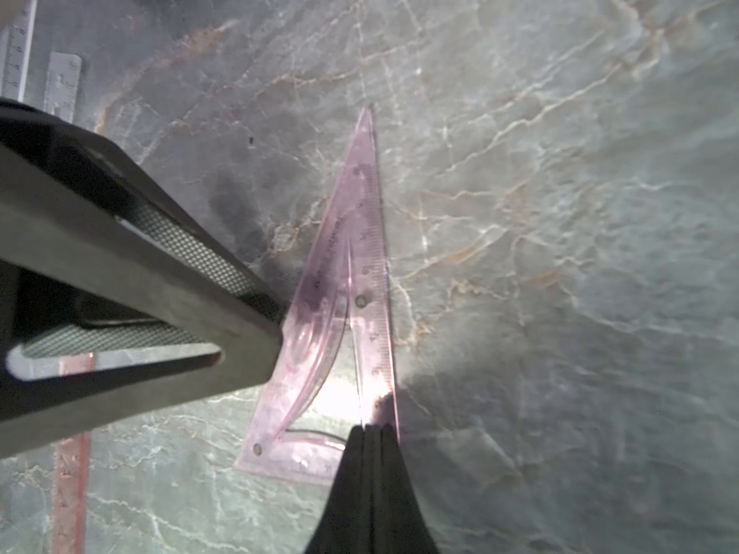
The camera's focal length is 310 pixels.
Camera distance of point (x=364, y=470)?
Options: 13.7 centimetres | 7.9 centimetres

7.9 centimetres

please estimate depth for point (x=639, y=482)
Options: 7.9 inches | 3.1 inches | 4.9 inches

3.1 inches

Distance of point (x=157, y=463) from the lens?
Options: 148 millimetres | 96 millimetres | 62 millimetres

148 millimetres

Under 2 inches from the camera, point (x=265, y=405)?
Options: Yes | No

No

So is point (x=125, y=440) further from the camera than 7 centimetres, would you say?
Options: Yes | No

Yes

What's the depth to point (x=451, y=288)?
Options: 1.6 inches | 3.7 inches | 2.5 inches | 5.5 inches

3.7 inches

